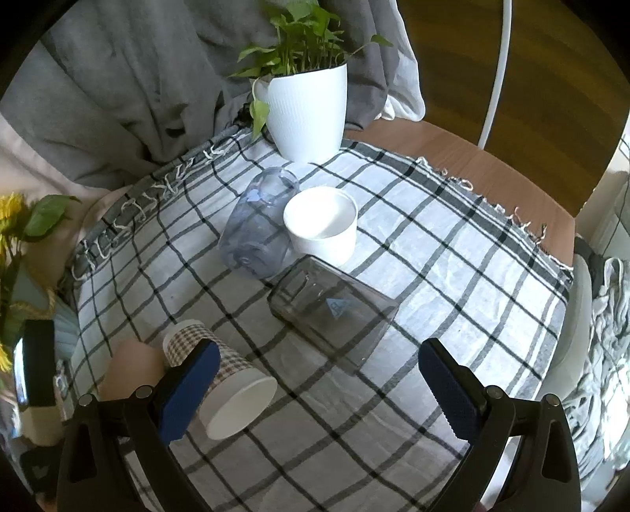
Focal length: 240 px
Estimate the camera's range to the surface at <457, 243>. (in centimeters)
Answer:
24.7 centimeters.
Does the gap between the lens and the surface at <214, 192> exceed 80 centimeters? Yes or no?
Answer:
No.
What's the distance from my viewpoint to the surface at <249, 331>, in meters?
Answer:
0.225 meters.
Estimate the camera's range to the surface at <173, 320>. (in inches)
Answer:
9.4 inches.
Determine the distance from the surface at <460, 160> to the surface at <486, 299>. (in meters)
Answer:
0.263 meters.
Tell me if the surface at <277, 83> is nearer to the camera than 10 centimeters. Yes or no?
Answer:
No.
